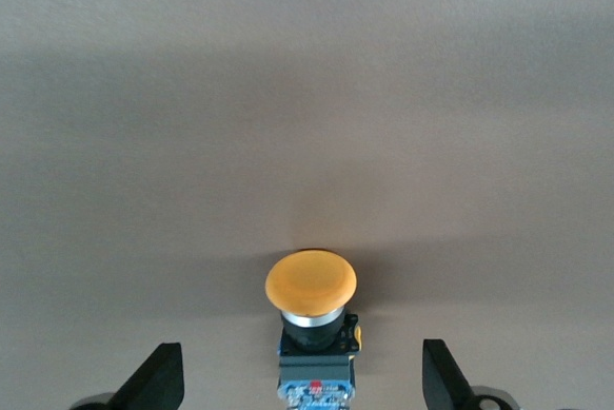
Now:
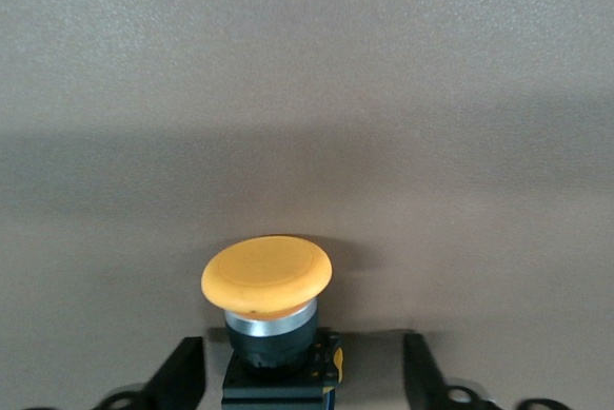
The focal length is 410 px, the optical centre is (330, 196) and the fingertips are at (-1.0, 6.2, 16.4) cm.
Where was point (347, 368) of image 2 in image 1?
[362, 337]
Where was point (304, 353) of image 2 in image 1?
[336, 334]
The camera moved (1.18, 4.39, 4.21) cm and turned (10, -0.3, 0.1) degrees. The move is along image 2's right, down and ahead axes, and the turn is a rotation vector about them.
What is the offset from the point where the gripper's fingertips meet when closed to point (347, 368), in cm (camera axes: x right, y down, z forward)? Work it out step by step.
In image 1: (362, 337)
Lens distortion: small
Without the rotation = (362, 337) rotated by (-10, 0.3, -0.1) degrees = (367, 423)
Shift in y = 423 − 368 = 55 px
Pixels from centre = 423 − 196 = 227 px
Depth = (focal length × move down − pixels from centre × move ahead) / shift = (410 × 4.39 − 227 × 4.21) / 55 = (1799.9 − 955.67) / 55 = 844.23 / 55 = 15.3 cm
Right of the camera = (x − centre x) × depth / focal length = (347 − 330) × 15.3 / 410 = 0.6 cm
Down from the camera = (y − centre y) × depth / focal length = (368 − 196) × 15.3 / 410 = 6.4 cm
Offset = (right, down, depth) − fingertips = (0.6, 6.4, 15.3) − (-1.0, 6.2, 16.4) = (1.6, 0.2, -1.1) cm
Would the fingertips close on that exact spot? yes
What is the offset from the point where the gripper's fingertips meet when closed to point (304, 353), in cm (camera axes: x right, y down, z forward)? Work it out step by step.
In image 1: (336, 334)
Lens distortion: small
Without the rotation = (336, 334) rotated by (-10, 0.3, -0.1) degrees = (339, 420)
Shift in y = 420 − 353 = 67 px
Pixels from centre = 420 − 196 = 224 px
Depth = (focal length × move down − pixels from centre × move ahead) / shift = (410 × 4.39 − 224 × 4.21) / 67 = (1799.9 − 943.04) / 67 = 856.86 / 67 = 12.8 cm
Right of the camera = (x − centre x) × depth / focal length = (304 − 330) × 12.8 / 410 = -0.8 cm
Down from the camera = (y − centre y) × depth / focal length = (353 − 196) × 12.8 / 410 = 4.9 cm
Offset = (right, down, depth) − fingertips = (-0.8, 4.9, 12.8) − (-1.0, 6.2, 16.4) = (0.2, -1.3, -3.6) cm
Would the fingertips close on that exact spot? maybe
